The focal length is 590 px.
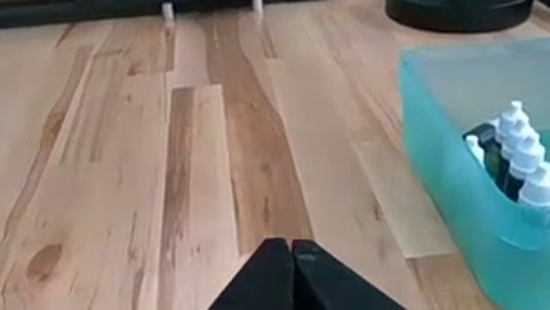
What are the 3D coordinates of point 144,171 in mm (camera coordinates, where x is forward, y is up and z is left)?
(407, -11, 91)

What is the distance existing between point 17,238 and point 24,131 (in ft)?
0.486

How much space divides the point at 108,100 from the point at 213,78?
9.7 centimetres

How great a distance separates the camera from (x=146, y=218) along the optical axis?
360 mm

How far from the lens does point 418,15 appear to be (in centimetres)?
62.1

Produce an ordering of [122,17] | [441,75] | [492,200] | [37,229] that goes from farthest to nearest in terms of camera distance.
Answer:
[122,17], [441,75], [37,229], [492,200]

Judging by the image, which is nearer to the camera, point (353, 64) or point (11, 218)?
point (11, 218)

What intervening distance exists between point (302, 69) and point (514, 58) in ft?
0.638

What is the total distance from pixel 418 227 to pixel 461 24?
0.331 meters

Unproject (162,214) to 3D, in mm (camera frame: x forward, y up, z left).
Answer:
(361, -37, 70)

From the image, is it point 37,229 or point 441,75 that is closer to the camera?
point 37,229

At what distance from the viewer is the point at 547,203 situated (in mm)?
289

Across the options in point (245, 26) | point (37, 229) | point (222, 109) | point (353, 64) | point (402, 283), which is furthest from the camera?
point (245, 26)

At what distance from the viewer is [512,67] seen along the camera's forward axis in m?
0.410

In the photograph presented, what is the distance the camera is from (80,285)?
12.20 inches

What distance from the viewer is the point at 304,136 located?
0.437 metres

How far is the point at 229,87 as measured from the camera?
0.518 m

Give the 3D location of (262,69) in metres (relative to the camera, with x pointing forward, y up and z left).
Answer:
(0.551, 0.079, 0.013)

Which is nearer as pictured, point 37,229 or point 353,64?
point 37,229

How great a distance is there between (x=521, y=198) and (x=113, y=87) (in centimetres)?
36.8

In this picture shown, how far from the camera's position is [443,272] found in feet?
1.012

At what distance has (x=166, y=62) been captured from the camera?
582 millimetres

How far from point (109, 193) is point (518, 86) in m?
0.286
